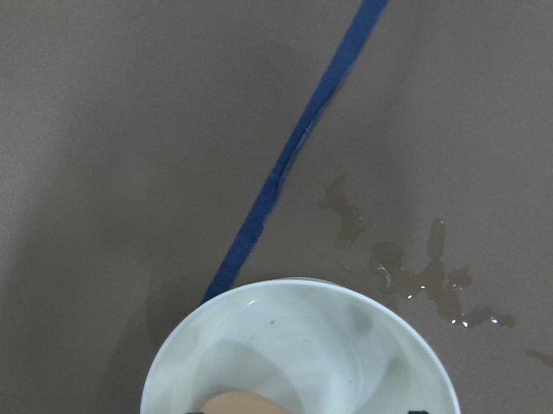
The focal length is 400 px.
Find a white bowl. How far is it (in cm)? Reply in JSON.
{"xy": [309, 345], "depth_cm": 19.3}
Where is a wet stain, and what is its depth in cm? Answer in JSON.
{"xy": [334, 202], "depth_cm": 18.7}
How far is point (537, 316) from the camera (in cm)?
18.2
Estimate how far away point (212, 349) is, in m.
0.194
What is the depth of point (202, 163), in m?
0.192
